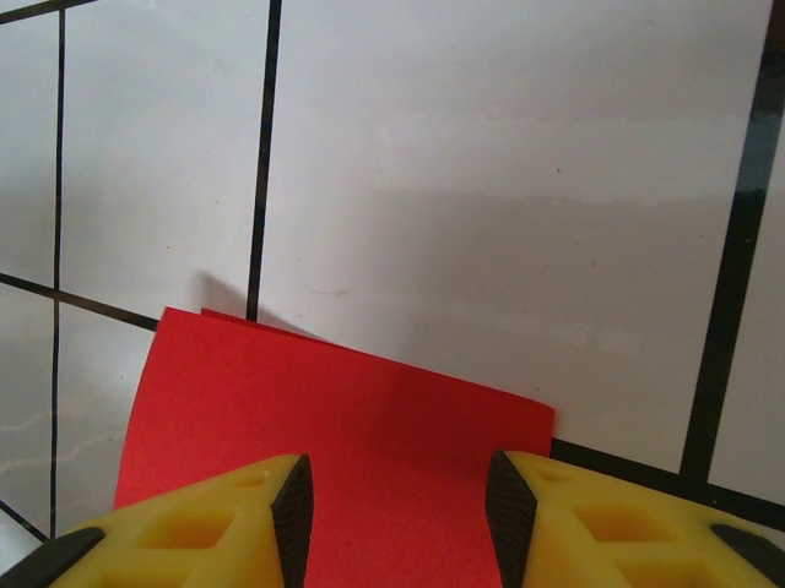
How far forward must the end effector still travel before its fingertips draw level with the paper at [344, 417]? Roughly 2 cm
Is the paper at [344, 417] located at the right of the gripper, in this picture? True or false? False
